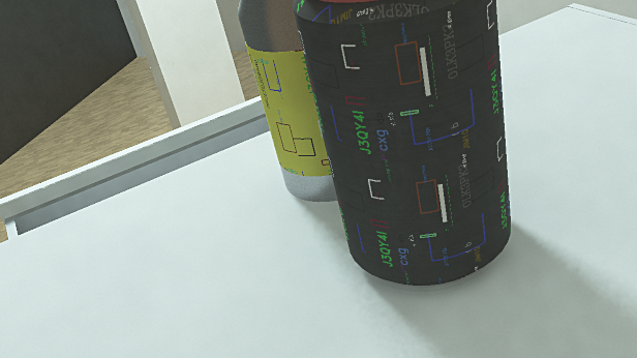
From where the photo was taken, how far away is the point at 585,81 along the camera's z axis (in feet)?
1.272

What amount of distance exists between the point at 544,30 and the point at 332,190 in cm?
21.5

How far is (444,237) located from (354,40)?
81 mm

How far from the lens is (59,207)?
2.116ft

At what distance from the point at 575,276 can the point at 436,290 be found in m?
0.052

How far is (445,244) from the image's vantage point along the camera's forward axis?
25.4cm

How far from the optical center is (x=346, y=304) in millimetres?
273

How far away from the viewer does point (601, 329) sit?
235 mm

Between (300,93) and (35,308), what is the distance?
154 mm

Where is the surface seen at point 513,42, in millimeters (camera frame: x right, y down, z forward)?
(127, -88, 452)

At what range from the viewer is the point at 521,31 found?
0.464 metres

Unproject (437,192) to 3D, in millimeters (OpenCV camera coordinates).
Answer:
(42, 5, 242)

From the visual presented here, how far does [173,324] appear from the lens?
0.285m

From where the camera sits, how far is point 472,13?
0.712 ft
